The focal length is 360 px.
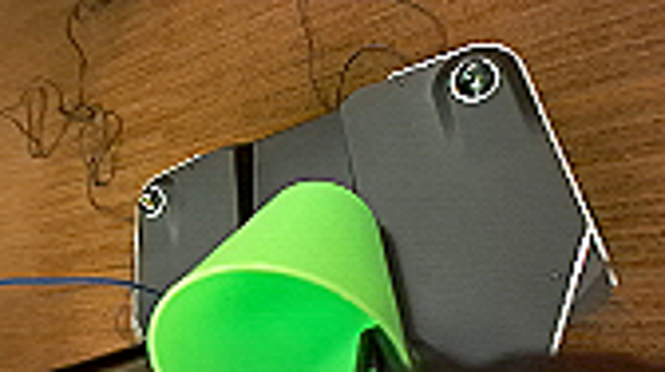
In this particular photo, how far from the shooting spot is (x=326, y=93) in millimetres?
816

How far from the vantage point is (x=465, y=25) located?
69.8cm

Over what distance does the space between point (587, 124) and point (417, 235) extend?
406mm

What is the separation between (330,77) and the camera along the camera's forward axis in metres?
0.815

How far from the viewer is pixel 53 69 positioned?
4.174ft

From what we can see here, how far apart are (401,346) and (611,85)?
67.5 cm

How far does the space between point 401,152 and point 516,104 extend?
0.447 ft

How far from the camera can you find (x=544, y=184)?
0.368 meters

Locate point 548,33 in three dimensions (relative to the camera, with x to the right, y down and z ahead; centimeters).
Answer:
(38.2, -27.0, 63.1)

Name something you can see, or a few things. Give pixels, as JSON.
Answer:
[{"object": "brighter green bowl", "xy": [279, 290]}]

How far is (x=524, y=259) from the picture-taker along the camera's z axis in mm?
355

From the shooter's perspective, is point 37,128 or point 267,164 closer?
point 267,164

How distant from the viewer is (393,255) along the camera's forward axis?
0.412 m

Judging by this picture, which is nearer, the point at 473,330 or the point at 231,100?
the point at 473,330

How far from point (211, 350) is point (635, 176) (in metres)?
0.674

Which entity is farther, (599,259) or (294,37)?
(294,37)

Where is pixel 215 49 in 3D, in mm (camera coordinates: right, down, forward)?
(-312, -368, 960)

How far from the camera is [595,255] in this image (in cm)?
33.4
